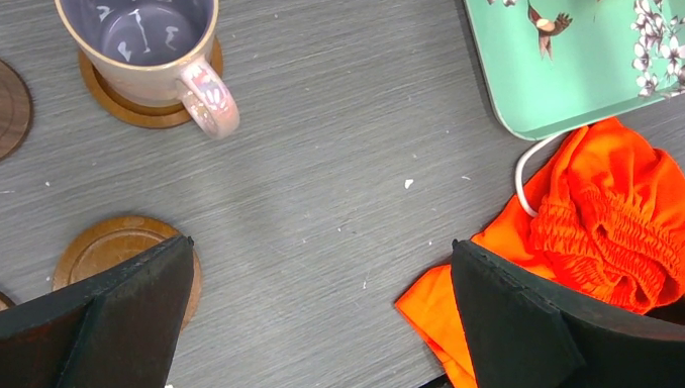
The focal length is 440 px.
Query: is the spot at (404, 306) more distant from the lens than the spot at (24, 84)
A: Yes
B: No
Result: A
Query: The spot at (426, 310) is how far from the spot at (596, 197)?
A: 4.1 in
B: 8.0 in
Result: B
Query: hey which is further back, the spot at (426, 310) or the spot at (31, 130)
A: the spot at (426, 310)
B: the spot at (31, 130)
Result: A
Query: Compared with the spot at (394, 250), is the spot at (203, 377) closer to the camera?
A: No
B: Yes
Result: B
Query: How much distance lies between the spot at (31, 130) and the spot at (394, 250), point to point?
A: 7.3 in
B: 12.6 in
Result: B
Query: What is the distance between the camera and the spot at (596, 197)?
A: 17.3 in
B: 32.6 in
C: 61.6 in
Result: A
